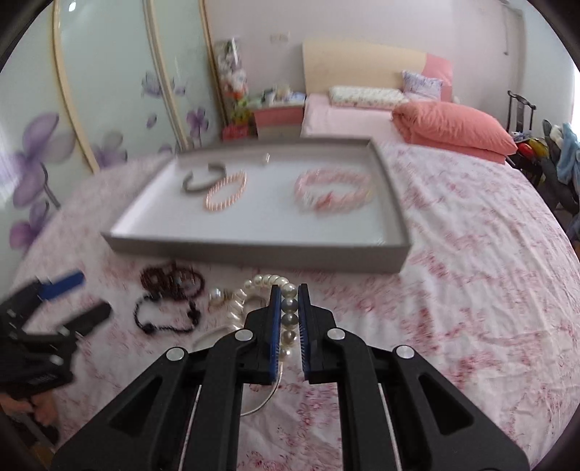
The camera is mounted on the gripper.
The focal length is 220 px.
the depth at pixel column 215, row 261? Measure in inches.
Estimated at 7.4 in.
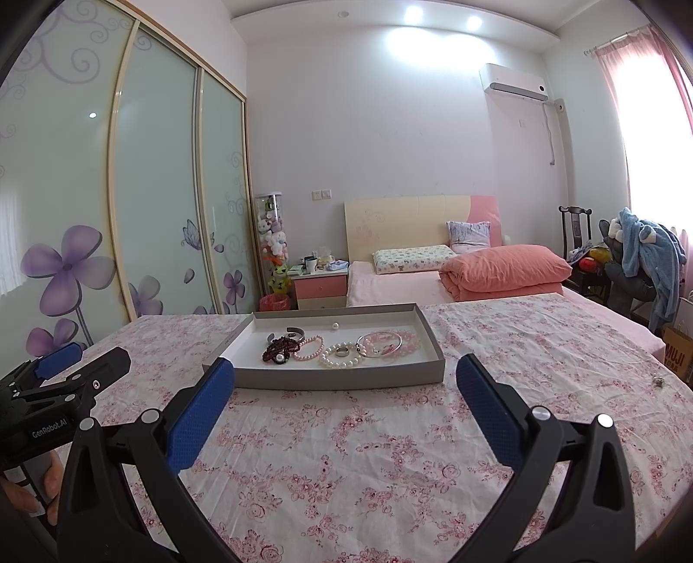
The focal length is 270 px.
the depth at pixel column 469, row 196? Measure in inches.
Estimated at 86.7 in.
